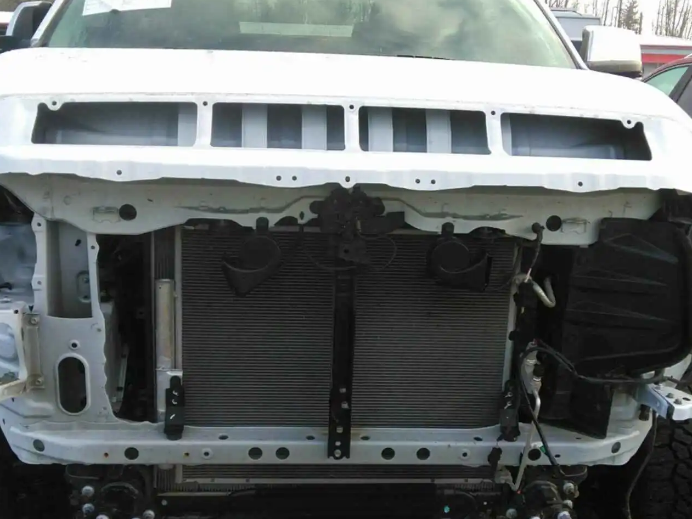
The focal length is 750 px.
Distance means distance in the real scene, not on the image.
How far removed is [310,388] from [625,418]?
2.67 ft

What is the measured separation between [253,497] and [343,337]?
529mm

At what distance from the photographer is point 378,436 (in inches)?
72.5

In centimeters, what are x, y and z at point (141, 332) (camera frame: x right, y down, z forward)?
(-53, 19, 192)

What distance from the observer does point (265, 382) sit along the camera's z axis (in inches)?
72.0

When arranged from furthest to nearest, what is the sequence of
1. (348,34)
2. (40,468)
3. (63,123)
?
(348,34), (40,468), (63,123)

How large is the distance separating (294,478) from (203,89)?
984mm

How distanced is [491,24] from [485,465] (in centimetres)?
169

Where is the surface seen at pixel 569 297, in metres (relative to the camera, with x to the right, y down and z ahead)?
(0.55, 0.09, 1.83)

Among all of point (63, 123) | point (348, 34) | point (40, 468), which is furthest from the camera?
point (348, 34)

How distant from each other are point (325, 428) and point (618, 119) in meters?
1.03

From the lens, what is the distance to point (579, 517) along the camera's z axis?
2.37 metres

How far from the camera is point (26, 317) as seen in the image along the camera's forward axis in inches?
66.2

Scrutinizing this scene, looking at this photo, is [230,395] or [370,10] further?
[370,10]

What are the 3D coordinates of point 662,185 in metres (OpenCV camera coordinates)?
(0.69, -0.16, 1.65)

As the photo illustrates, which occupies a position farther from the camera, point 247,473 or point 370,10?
point 370,10

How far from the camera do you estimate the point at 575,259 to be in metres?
1.80

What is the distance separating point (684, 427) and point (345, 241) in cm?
128

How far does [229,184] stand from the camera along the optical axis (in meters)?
1.61

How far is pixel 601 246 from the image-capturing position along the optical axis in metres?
1.76

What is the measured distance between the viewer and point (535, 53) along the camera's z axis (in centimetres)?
270

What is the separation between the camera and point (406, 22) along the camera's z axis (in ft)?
9.02

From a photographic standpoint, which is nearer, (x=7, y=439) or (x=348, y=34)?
(x=7, y=439)
